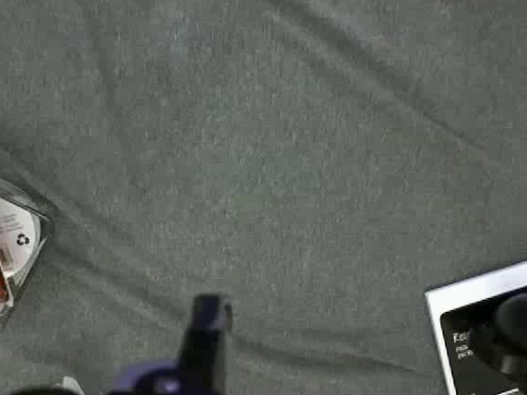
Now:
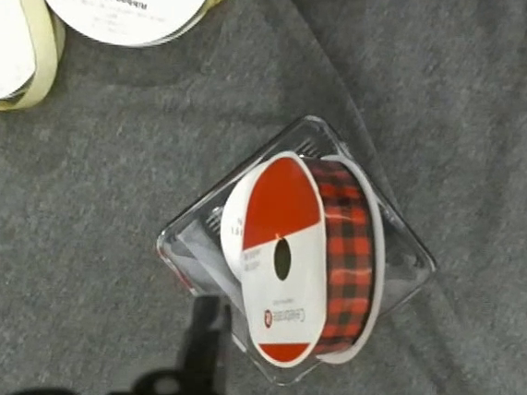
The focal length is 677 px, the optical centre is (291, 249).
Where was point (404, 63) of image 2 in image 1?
[6, 92]
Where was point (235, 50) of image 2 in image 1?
out of view
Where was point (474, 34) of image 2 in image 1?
[43, 55]
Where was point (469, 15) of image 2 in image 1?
[33, 44]
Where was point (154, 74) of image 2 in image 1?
out of view
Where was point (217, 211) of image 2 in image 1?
out of view
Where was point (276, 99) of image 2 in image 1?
out of view
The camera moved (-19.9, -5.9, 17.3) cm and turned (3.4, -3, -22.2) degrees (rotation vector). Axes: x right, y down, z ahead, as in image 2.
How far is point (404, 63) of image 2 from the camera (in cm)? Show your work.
Same point in image 1: (6, 92)
Lens distortion: small
Corrected for the turn = (6, 92) rotated by (-3.4, 3, 22.2) degrees = (120, 50)
Parallax in x = 120 − 404 = -284 px
Pixels from centre = 120 − 291 = -171 px
Depth = (focal length × move right − pixels from centre × move ahead) / parallax = (677 × (-19.9) − (-171) × 17.3) / (-284) = (-13472.3 − (-2958.3)) / (-284) = -10514 / (-284) = 37.0 cm
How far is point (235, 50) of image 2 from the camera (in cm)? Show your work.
Same point in image 1: out of view, so can't triangulate
Depth by eye ≈ 37.0 cm
